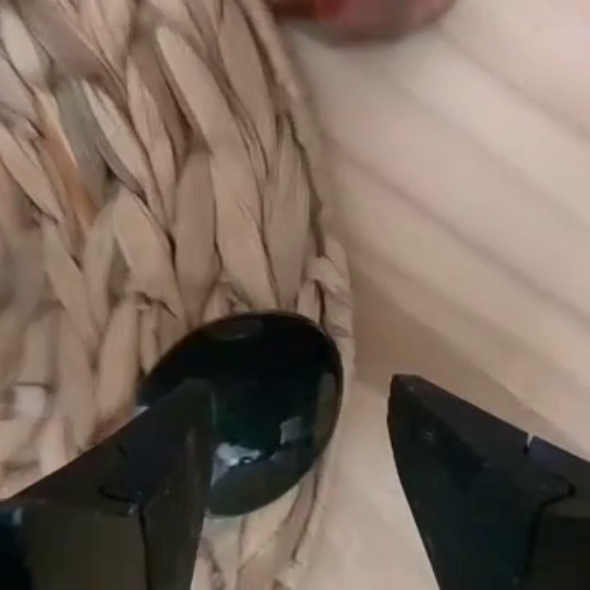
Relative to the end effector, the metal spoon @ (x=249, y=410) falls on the left.
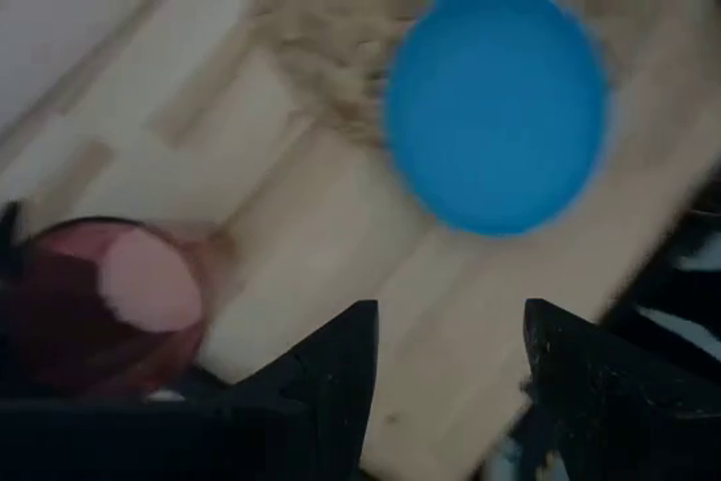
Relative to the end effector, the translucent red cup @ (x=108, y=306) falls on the left.
